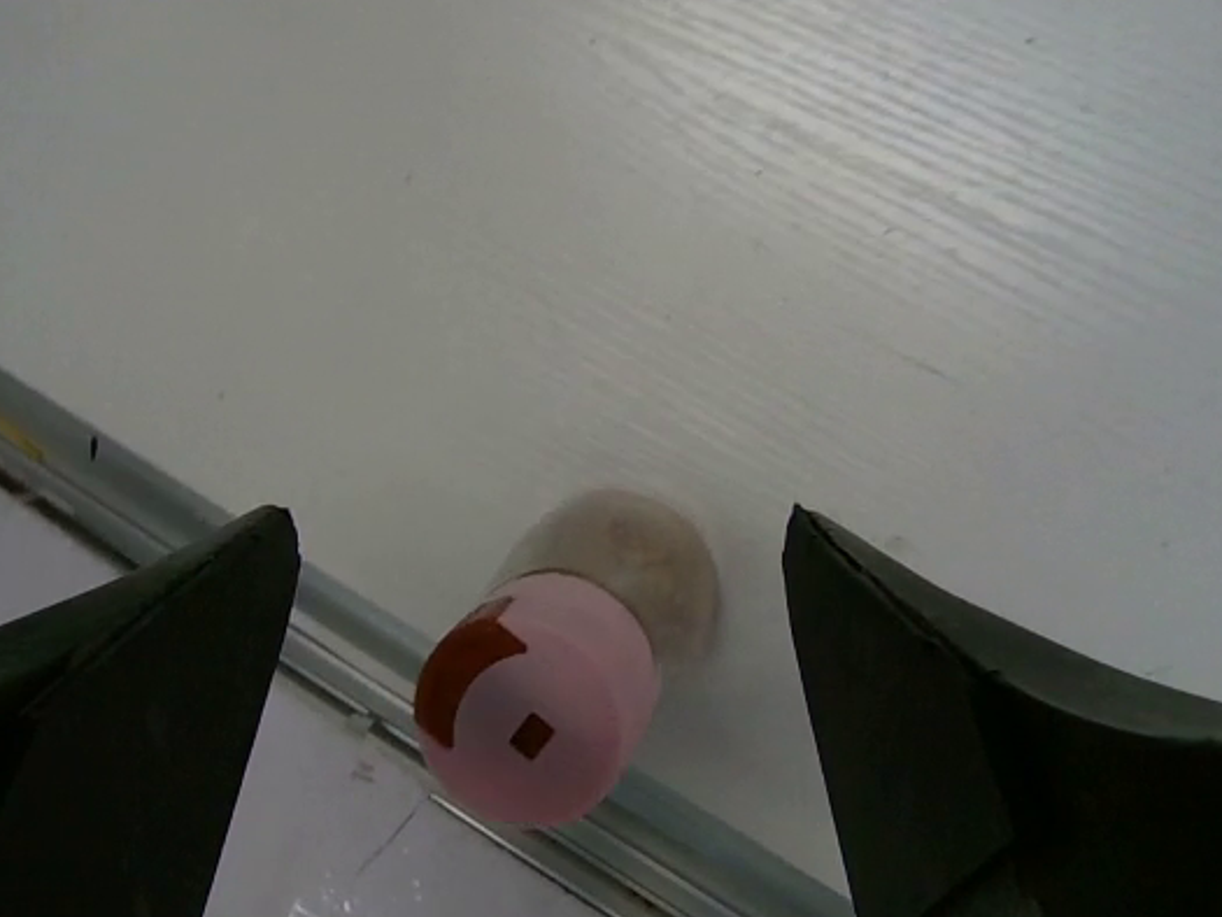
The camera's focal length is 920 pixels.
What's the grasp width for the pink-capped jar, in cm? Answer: 4.4 centimeters
